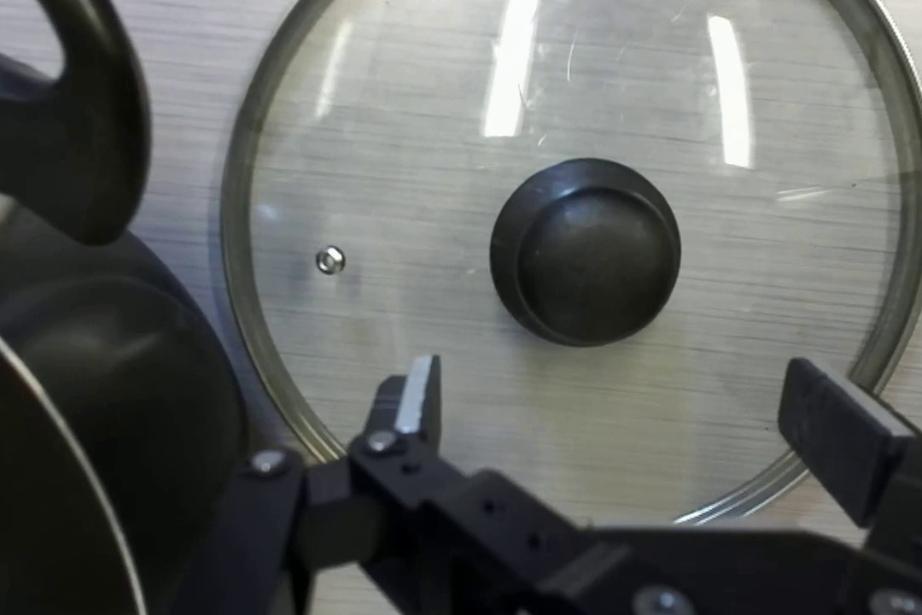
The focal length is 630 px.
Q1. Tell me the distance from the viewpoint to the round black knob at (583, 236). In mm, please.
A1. Somewhere near 166 mm.

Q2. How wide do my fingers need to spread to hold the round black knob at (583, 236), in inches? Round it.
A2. 2 in or so.

